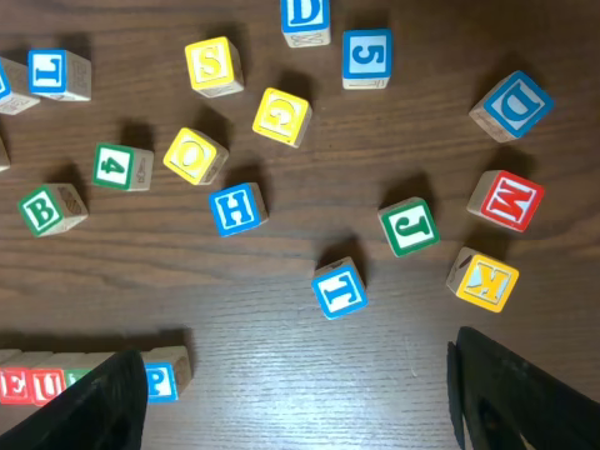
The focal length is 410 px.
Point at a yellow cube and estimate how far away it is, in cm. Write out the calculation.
Location: (211, 55)
Edges: (209, 40), (219, 95)
Apparent size = sqrt((219 - 209)**2 + (95 - 40)**2) = 56 px
Real size ~ 3.6 cm
Depth = focal length * real size / apparent size = 410 * 3.6 / 56 = 26.4 cm
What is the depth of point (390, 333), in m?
0.300
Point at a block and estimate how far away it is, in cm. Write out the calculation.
Location: (511, 108)
Edges: (492, 89), (531, 127)
Apparent size = sqrt((531 - 492)**2 + (127 - 89)**2) = 54 px
Real size ~ 3.3 cm
Depth = focal length * real size / apparent size = 410 * 3.3 / 54 = 25.1 cm
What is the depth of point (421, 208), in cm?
25.8
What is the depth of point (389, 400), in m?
0.305
